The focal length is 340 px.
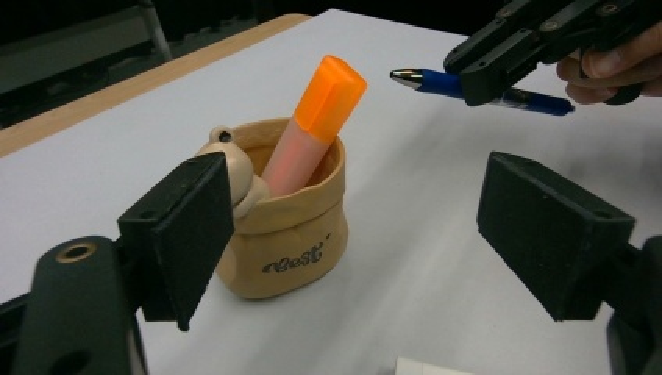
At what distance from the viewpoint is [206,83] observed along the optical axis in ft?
1.311

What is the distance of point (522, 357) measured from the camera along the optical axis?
0.173 m

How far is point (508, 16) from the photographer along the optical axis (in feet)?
0.621

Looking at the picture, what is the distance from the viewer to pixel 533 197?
8.2 cm

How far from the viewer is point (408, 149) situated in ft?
0.981

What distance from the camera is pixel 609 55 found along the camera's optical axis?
0.576 feet

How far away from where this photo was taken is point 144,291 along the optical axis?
2.87 inches

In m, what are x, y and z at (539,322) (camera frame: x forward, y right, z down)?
(0.185, 0.115, 0.074)

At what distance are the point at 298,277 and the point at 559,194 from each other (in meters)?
0.143

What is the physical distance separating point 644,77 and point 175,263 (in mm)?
274

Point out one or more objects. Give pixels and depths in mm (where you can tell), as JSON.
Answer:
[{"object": "tan bag-shaped holder", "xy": [292, 247], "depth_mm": 171}, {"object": "white tube", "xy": [425, 366]}]

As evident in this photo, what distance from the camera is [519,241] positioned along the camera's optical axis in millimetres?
88

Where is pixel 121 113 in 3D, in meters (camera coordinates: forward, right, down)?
(0.358, -0.223, -0.079)

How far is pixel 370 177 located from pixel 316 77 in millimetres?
126

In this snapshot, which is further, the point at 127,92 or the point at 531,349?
the point at 127,92

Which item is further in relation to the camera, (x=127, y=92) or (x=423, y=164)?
(x=127, y=92)

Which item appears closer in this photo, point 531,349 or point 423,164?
point 531,349

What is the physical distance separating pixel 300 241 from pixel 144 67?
213.4 centimetres
